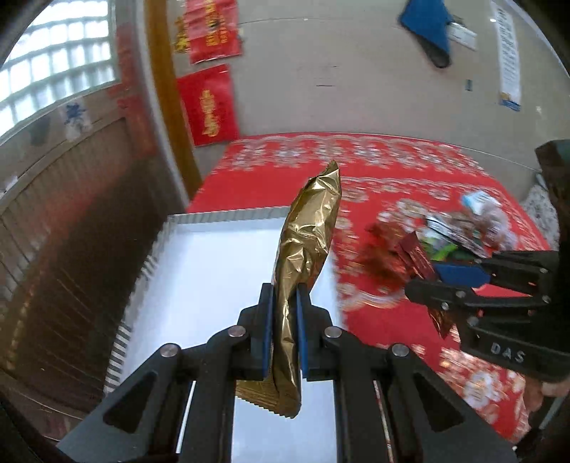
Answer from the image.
Depth of the spot at (97, 176) from the viewer in cm? Roughly is fine. Number only. 33
What distance separates the spot at (239, 52) from the spot at (352, 129) in cm? Roughly is fine. Number only. 43
How far is the spot at (243, 333) located from the spot at (283, 372) in cm? Roughly is fine. Number only. 3
Please compute the straight-line distance between the spot at (300, 171) and the spot at (206, 237). [cm] Roughly is fine. Number only. 24
